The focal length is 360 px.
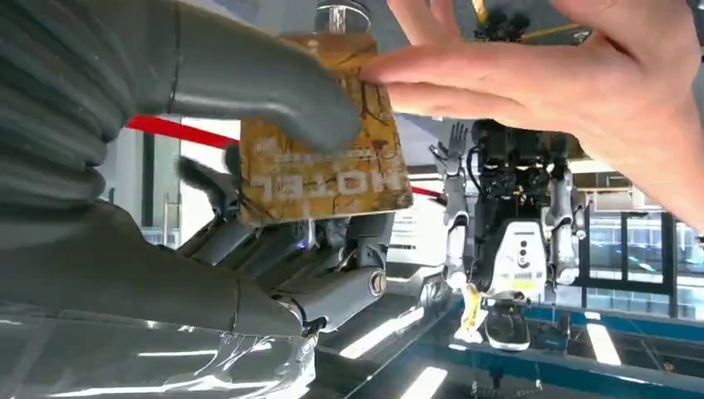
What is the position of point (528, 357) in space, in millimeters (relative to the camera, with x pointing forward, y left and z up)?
(3753, -1853, -1628)

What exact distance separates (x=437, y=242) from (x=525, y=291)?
5.409m

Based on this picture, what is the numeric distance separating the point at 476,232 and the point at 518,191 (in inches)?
11.68

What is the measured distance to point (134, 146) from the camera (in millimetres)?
3357

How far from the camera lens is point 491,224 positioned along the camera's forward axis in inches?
71.91

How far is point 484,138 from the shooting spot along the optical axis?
1.833m

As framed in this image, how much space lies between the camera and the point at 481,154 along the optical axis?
1847 mm

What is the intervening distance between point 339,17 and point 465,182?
1090 millimetres

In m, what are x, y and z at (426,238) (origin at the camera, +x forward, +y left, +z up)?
(7.173, -1.472, -0.730)

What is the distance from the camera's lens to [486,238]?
1822mm

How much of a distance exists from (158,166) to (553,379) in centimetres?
430.8

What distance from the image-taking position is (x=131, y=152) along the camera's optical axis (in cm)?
336.1

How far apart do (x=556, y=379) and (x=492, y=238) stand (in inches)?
107.22

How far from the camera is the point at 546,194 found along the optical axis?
185.1 centimetres

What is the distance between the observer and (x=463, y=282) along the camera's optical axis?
1.793 m

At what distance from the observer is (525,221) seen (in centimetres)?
173.4

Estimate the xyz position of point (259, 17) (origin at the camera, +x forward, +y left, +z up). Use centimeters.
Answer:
(133.6, 34.8, 69.3)
